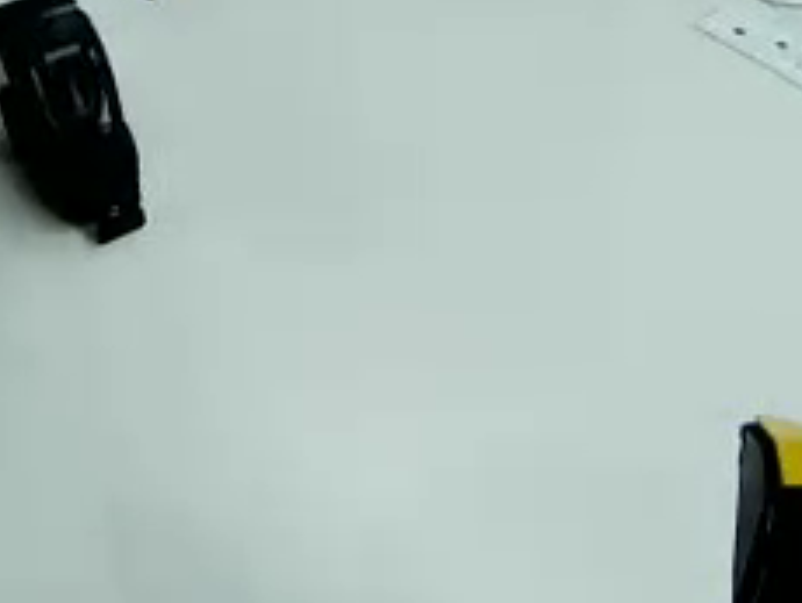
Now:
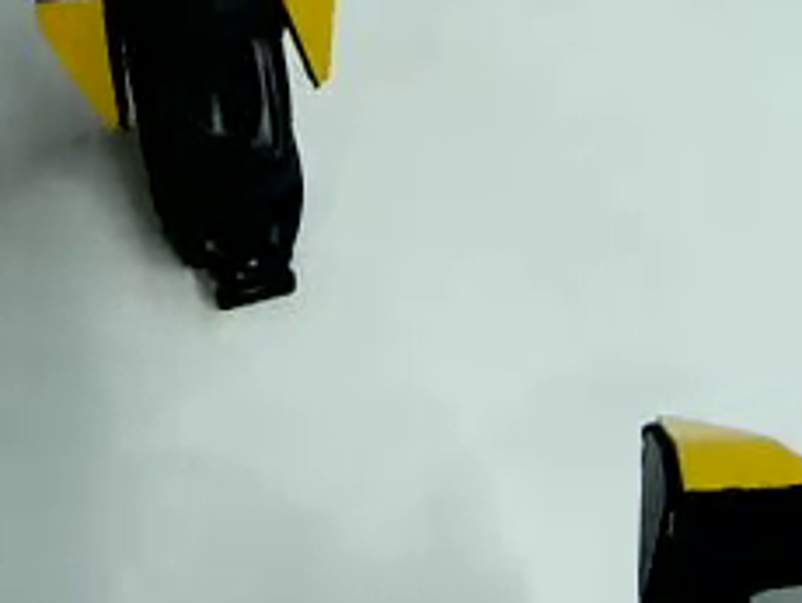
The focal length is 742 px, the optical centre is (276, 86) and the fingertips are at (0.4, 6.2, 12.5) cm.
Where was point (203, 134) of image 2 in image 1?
[66, 119]
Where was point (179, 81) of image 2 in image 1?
[40, 82]
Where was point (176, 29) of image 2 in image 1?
[25, 63]
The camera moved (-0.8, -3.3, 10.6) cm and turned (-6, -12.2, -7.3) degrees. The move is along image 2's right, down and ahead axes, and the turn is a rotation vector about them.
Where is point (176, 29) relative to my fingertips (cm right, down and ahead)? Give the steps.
In image 1: (25, 63)
Lens distortion: small
With the camera's turn undone = (25, 63) rotated by (6, 12.2, 7.3) degrees = (199, -33)
Parallax in y = -33 - 29 = -62 px
Pixels from centre = -33 - 86 = -119 px
Depth = (focal length * move down - pixels from centre * move ahead) / parallax = (742 * (-3.3) - (-119) * 10.6) / (-62) = (-2448.6 - (-1261.4)) / (-62) = -1187.2 / (-62) = 19.1 cm
Right of the camera = (x - centre x) * depth / focal length = (176 - 276) * 19.1 / 742 = -2.6 cm
Down from the camera = (y - centre y) * depth / focal length = (29 - 86) * 19.1 / 742 = -1.5 cm
From the fingertips = (right, down, depth) - fingertips = (-2.6, -1.5, 19.1) - (0.4, 6.2, 12.5) = (-3.0, -7.7, 6.6) cm
Is that point where the fingertips would close? no
